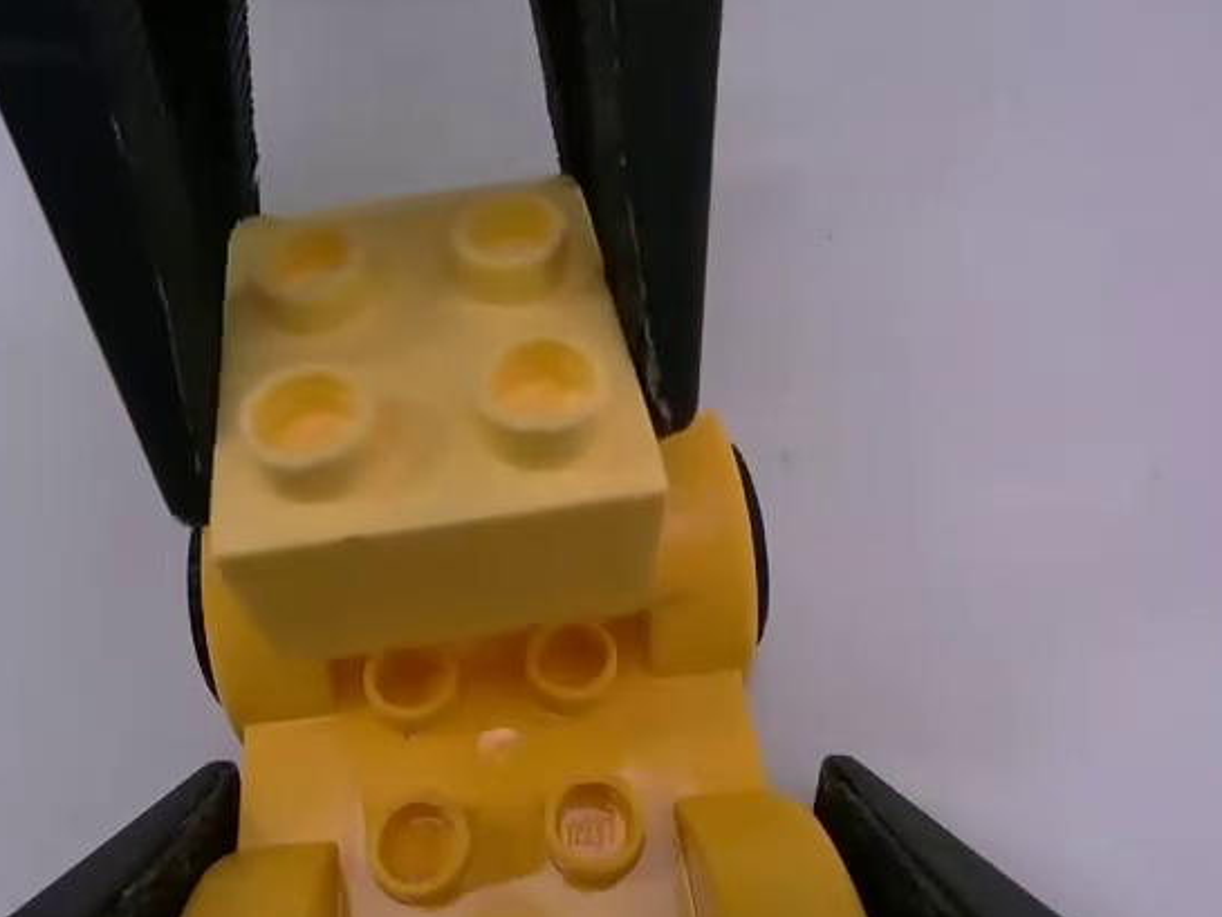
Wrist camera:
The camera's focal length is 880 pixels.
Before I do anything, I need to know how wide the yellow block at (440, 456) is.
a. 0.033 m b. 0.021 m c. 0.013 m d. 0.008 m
a
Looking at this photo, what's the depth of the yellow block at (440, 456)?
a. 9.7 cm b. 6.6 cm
b
